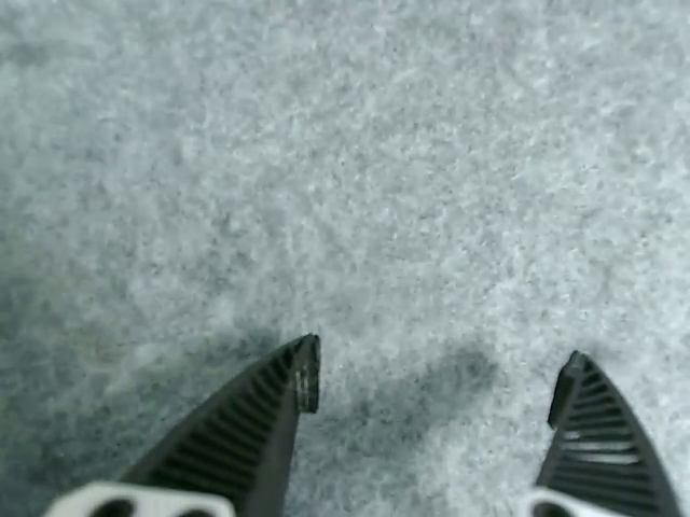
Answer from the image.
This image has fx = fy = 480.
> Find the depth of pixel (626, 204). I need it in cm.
14.3 cm
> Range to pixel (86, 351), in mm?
133 mm
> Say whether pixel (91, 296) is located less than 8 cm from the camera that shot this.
No
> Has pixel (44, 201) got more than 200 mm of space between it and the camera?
No
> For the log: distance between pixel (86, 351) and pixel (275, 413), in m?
0.067 m
